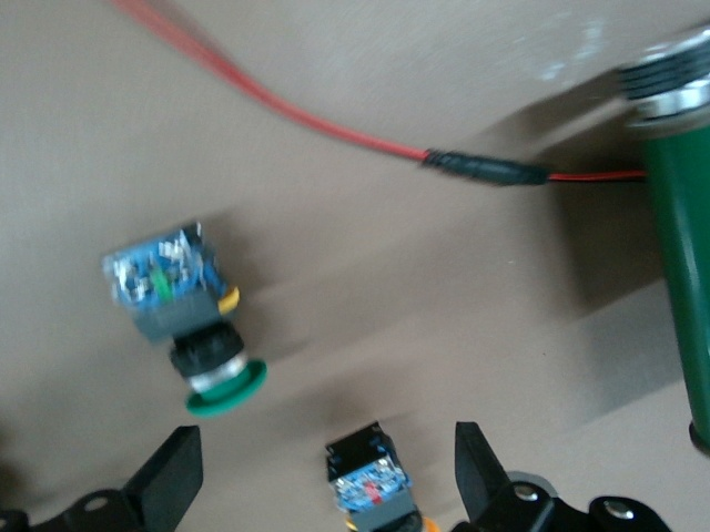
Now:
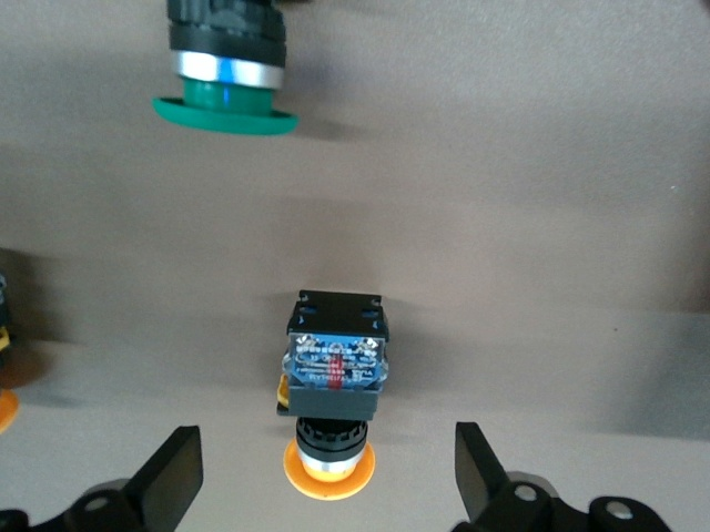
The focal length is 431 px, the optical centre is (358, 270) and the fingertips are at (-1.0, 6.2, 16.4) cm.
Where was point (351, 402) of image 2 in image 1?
[394, 505]
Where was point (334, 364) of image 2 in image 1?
[368, 488]
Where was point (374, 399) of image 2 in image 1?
[406, 495]
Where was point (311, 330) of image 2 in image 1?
[341, 474]
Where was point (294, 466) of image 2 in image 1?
out of view
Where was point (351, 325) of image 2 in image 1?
[364, 457]
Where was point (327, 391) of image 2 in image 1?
[375, 507]
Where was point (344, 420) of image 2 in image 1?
[397, 518]
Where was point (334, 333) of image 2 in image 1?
[356, 468]
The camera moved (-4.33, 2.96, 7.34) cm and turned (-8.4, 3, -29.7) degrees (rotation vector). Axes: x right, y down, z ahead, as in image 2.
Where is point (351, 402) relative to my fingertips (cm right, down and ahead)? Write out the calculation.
Match in image 1: (394, 505)
Lens distortion: small
Without the rotation = (394, 505) rotated by (8.4, -3, 29.7) degrees = (272, 414)
Parallax in x = 272 − 351 = -79 px
Pixels from centre = 272 − 358 = -86 px
Depth = (focal length × move right − pixels from centre × move ahead) / parallax = (431 × (-4.33) − (-86) × 7.34) / (-79) = (-1866.23 − (-631.24)) / (-79) = -1234.99 / (-79) = 15.6 cm
Right of the camera = (x − centre x) × depth / focal length = (351 − 358) × 15.6 / 431 = -0.3 cm
Down from the camera = (y − centre y) × depth / focal length = (402 − 270) × 15.6 / 431 = 4.8 cm
From the fingertips = (right, down, depth) − fingertips = (-0.3, 4.8, 15.6) − (-1.0, 6.2, 16.4) = (0.7, -1.4, -0.8) cm
If I closed now, would that point be between the fingertips? maybe
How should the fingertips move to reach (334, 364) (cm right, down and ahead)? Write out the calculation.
Match in image 1: (368, 488)
Lens distortion: small
Without the rotation = (368, 488) rotated by (8.4, -3, 29.7) degrees = (258, 390)
Parallax in x = 258 − 334 = -76 px
Pixels from centre = 258 − 358 = -100 px
Depth = (focal length × move right − pixels from centre × move ahead) / parallax = (431 × (-4.33) − (-100) × 7.34) / (-76) = (-1866.23 − (-734)) / (-76) = -1132.23 / (-76) = 14.9 cm
Right of the camera = (x − centre x) × depth / focal length = (334 − 358) × 14.9 / 431 = -0.8 cm
Down from the camera = (y − centre y) × depth / focal length = (364 − 270) × 14.9 / 431 = 3.2 cm
From the fingertips = (right, down, depth) − fingertips = (-0.8, 3.2, 14.9) − (-1.0, 6.2, 16.4) = (0.2, -3.0, -1.5) cm
If I closed now, would that point be between the fingertips? no
